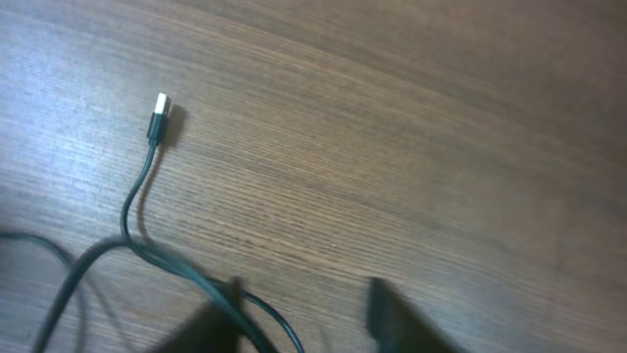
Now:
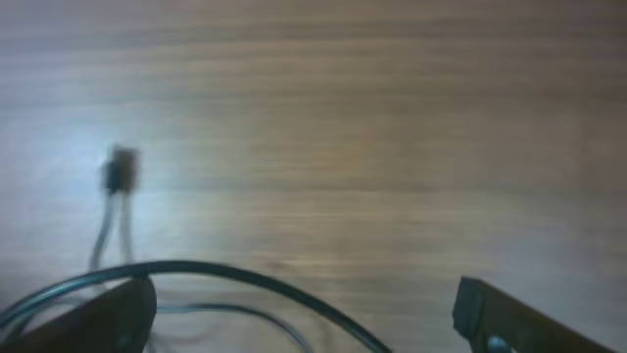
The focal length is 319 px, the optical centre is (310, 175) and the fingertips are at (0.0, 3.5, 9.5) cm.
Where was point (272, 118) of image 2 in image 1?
[323, 123]
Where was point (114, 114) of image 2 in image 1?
[174, 68]
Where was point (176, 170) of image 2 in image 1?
[220, 139]
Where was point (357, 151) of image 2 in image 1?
[390, 176]
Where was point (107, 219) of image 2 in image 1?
[146, 169]
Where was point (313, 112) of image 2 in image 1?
[363, 131]
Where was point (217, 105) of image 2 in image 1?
[275, 94]
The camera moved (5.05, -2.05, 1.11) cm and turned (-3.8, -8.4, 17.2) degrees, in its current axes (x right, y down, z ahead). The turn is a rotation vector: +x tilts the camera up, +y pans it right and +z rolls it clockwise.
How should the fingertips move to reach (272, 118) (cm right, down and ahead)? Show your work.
Same point in image 1: (323, 123)
Lens distortion: small
Without the rotation = (323, 123) rotated by (3.8, 8.4, -17.2) degrees = (351, 92)
Disparity in x = 351 − 272 = 79 px
Pixels from centre = 351 − 310 = 41 px
Depth = (focal length × move right − pixels from centre × move ahead) / disparity = (319 × 5.05 − 41 × 1.11) / 79 = (1610.95 − 45.51) / 79 = 1565.44 / 79 = 19.8 cm
Right of the camera = (x − centre x) × depth / focal length = (272 − 310) × 19.8 / 319 = -2.4 cm
Down from the camera = (y − centre y) × depth / focal length = (118 − 175) × 19.8 / 319 = -3.5 cm
From the fingertips = (right, down, depth) − fingertips = (-2.4, -3.5, 19.8) − (0.0, 3.5, 9.5) = (-2.4, -7.0, 10.3) cm
Is that point where the fingertips would close? no
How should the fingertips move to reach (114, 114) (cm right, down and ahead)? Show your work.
Same point in image 1: (174, 68)
Lens distortion: small
Without the rotation = (174, 68) rotated by (3.8, 8.4, -17.2) degrees = (197, 88)
Disparity in x = 197 − 114 = 83 px
Pixels from centre = 197 − 310 = -113 px
Depth = (focal length × move right − pixels from centre × move ahead) / disparity = (319 × 5.05 − (-113) × 1.11) / 83 = (1610.95 − (-125.43)) / 83 = 1736.38 / 83 = 20.9 cm
Right of the camera ≈ -13.0 cm
Down from the camera ≈ -4.1 cm
From the fingertips = (right, down, depth) − fingertips = (-13.0, -4.1, 20.9) − (0.0, 3.5, 9.5) = (-13.0, -7.6, 11.4) cm
Is that point where the fingertips would close? no
